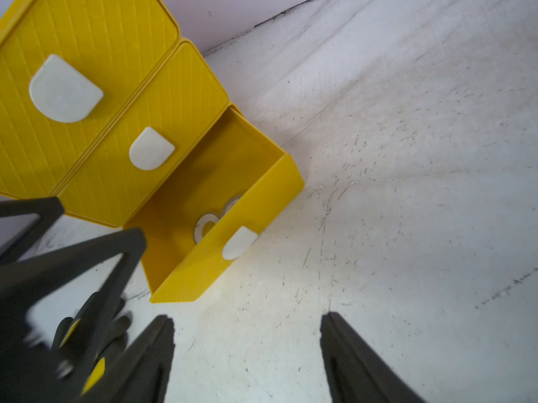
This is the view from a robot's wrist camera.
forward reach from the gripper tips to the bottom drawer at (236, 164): 23 centimeters
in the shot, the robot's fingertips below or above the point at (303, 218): below
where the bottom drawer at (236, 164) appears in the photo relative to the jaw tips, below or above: above
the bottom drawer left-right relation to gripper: left
